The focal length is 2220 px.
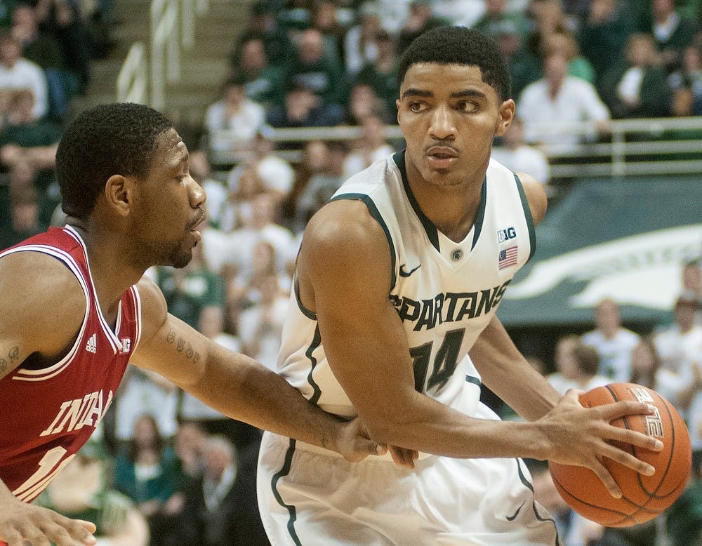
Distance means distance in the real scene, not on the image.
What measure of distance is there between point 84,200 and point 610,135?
13.8 m

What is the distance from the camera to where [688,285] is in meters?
16.2

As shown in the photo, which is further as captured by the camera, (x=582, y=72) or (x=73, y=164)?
(x=582, y=72)

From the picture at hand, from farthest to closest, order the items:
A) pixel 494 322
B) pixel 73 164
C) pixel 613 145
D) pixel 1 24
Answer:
pixel 1 24 > pixel 613 145 > pixel 494 322 > pixel 73 164

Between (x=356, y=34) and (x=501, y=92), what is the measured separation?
15.6 m

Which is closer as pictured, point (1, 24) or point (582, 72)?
point (582, 72)

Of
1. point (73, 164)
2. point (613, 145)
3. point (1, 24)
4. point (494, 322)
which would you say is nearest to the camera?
point (73, 164)

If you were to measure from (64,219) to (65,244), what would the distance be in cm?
57

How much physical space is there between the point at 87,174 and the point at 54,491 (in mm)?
7139

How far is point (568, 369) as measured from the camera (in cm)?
1449

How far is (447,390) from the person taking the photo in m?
7.51

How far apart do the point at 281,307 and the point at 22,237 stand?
3175 mm

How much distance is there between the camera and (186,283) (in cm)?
1720

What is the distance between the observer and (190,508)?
14.7 meters

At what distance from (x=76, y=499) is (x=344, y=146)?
732 cm

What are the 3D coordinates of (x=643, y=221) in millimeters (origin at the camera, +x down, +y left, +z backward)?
(-425, -2408, -18266)

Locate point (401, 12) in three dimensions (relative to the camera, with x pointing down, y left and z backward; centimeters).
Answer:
(-273, -53, -2328)

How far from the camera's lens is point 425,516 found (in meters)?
7.19

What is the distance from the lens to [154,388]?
16.2m

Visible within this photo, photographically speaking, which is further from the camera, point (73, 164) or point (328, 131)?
point (328, 131)

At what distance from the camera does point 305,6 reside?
24.2 m

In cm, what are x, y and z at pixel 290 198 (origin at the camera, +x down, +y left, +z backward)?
(-64, 52, -1920)

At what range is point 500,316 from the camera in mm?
16750
